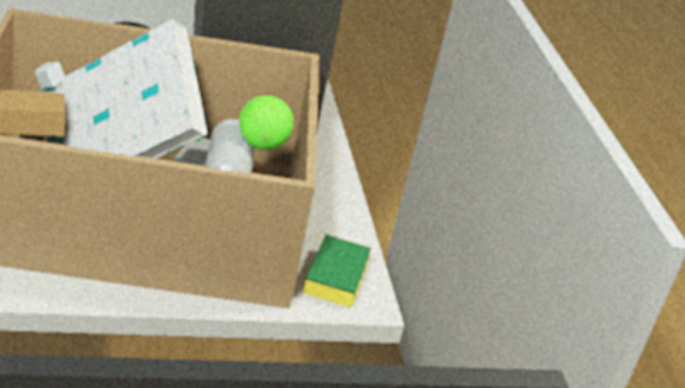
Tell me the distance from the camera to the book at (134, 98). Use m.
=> Somewhere near 1.24 m.
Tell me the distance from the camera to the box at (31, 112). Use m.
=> Somewhere near 1.22 m.
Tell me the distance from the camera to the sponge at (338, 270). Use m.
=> Somewhere near 1.26 m.
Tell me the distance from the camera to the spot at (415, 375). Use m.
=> Somewhere near 0.84 m.
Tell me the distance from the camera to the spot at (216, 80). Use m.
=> Somewhere near 1.39 m.
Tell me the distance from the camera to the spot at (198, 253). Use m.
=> Somewhere near 1.19 m.
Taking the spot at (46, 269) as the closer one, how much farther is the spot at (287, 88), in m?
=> It's 0.20 m farther away.
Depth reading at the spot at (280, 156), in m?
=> Roughly 1.46 m.
